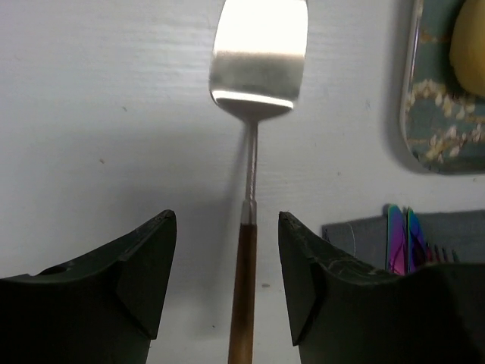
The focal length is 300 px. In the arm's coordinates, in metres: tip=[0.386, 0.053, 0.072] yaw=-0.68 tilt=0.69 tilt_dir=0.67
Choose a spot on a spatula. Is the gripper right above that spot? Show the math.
Spatula: at (254, 76)
Where the gripper would land: (214, 191)
Gap right in the image ≈ 0.026 m
Gap up in the image ≈ 0.075 m
Image right, in the arm's axes = (cos(yaw), sin(yaw)) = (cos(-0.68), sin(-0.68)) = (0.778, -0.629)
Image up, in the arm's axes = (-sin(yaw), cos(yaw)) = (0.629, 0.778)
Move = gap right * image right + gap up * image up = 0.026 * (0.778, -0.629) + 0.075 * (0.629, 0.778) = (0.067, 0.042) m
New position = tip + move = (0.386, 0.053) + (0.067, 0.042) = (0.453, 0.095) m
Length of the move = sqrt(0.067^2 + 0.042^2) = 0.079 m
Lined up (within 0.02 m)? 0.079 >= 0.02, so no
